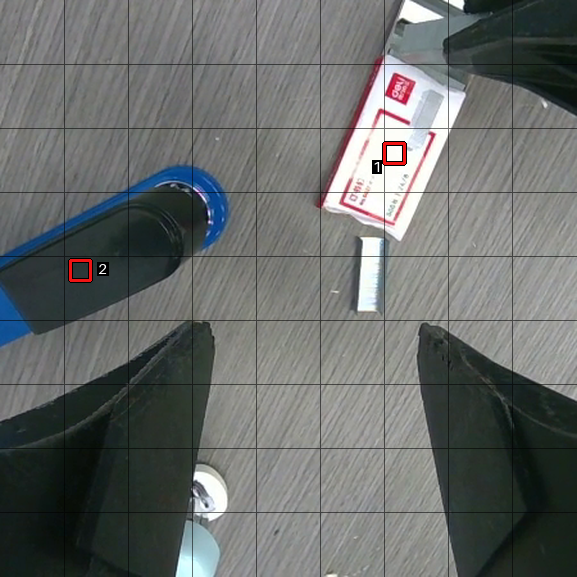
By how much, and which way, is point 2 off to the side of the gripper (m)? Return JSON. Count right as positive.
{"right_m": -0.073}
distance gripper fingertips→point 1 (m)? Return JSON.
{"result_m": 0.097}
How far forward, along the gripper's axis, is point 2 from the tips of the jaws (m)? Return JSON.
{"result_m": 0.020}
